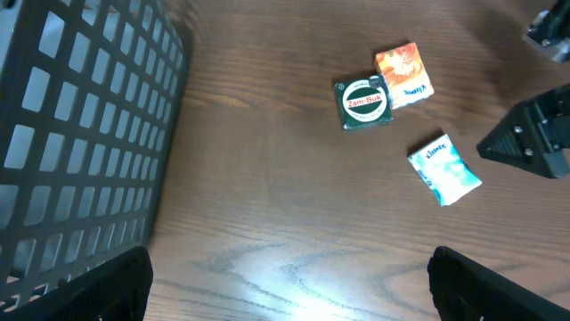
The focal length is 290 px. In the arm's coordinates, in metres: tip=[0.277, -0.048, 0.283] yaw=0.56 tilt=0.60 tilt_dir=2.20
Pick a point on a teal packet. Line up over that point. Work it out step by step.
Teal packet: pixel (436, 160)
Spot straight below the gripper: (296, 219)
Error right in the image ≈ 0.173 m
Error up in the image ≈ 0.073 m
Image right, in the arm's axes = (cos(yaw), sin(yaw)) = (cos(0.56), sin(0.56)) = (0.847, 0.531)
Image up, in the arm's axes = (-sin(yaw), cos(yaw)) = (-0.531, 0.847)
Move = error right × image right + error up × image up = 0.173 × (0.847, 0.531) + 0.073 × (-0.531, 0.847) = (0.108, 0.154) m
New position = tip + move = (0.277, -0.048) + (0.108, 0.154) = (0.385, 0.106) m
Length of the move = √(0.108² + 0.154²) = 0.188 m
Lined up already (within 0.02 m)? 0.188 ≥ 0.02, so no
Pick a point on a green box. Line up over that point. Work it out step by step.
Green box: pixel (361, 94)
Spot straight below the gripper: (296, 219)
Error right in the image ≈ 0.083 m
Error up in the image ≈ 0.159 m
Image right, in the arm's axes = (cos(yaw), sin(yaw)) = (cos(0.56), sin(0.56)) = (0.847, 0.531)
Image up, in the arm's axes = (-sin(yaw), cos(yaw)) = (-0.531, 0.847)
Move = error right × image right + error up × image up = 0.083 × (0.847, 0.531) + 0.159 × (-0.531, 0.847) = (-0.014, 0.179) m
New position = tip + move = (0.277, -0.048) + (-0.014, 0.179) = (0.263, 0.131) m
Length of the move = √((-0.014)² + 0.179²) = 0.180 m
Lined up already (within 0.02 m)? 0.180 ≥ 0.02, so no
